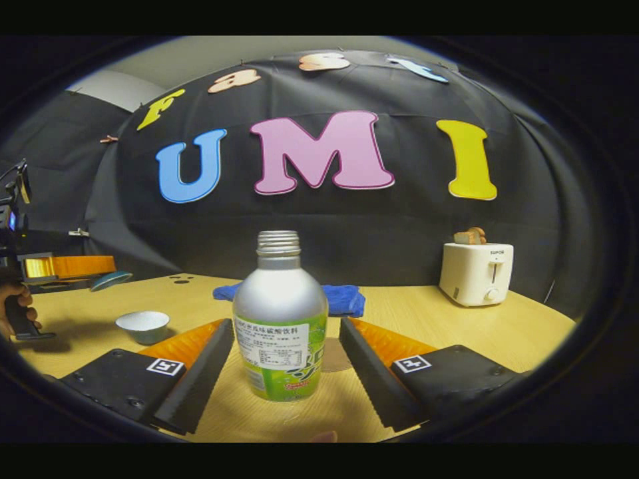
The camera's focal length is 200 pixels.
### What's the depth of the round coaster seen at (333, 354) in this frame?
Roughly 238 millimeters.

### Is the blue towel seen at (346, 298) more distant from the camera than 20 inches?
No.

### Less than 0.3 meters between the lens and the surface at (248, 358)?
Yes.

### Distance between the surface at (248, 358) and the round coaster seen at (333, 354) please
Roughly 156 millimeters.

